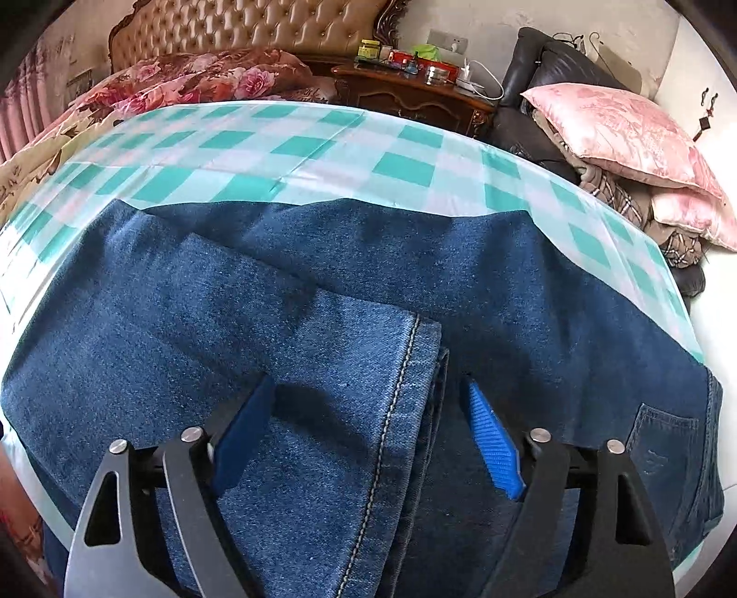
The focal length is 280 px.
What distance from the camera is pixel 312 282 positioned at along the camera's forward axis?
145 millimetres

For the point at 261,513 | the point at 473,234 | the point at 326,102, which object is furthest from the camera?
the point at 326,102

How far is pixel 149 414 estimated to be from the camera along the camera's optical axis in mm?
93

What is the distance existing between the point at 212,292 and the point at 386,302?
9.1 cm

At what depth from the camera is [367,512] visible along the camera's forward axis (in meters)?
0.086

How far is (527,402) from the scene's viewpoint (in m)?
0.124

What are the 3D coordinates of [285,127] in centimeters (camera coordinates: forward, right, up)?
(31.0, -11.2, 23.4)

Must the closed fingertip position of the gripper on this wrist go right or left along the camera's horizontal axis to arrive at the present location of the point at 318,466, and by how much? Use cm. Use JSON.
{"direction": "left", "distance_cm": 2.1}

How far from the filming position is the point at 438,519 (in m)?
0.094

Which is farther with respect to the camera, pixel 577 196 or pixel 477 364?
pixel 577 196

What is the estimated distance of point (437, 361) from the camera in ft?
0.406

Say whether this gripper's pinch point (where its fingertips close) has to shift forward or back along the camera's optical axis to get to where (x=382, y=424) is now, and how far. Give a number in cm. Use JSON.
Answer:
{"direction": "back", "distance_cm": 2.6}

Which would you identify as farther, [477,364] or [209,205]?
[209,205]

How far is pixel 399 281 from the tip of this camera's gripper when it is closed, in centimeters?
5.5

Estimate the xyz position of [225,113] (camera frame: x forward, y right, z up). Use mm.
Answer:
(350, -243, 322)

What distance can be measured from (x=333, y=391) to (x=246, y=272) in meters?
0.077

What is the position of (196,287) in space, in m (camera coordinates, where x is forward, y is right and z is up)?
(0.131, -0.093, 0.009)

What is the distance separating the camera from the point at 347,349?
4.85 inches

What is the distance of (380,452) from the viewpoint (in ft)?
0.323

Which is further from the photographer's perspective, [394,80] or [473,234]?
[394,80]

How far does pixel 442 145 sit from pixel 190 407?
15.17 inches

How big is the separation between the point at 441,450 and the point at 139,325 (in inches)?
6.49

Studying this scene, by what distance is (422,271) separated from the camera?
0.155 m

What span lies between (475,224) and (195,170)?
0.911ft

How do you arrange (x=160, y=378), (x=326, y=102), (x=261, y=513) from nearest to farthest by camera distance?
(x=261, y=513) → (x=160, y=378) → (x=326, y=102)

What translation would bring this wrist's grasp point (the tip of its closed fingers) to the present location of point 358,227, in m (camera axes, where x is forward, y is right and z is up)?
(0.034, -0.008, 0.082)

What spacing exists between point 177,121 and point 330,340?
0.526m
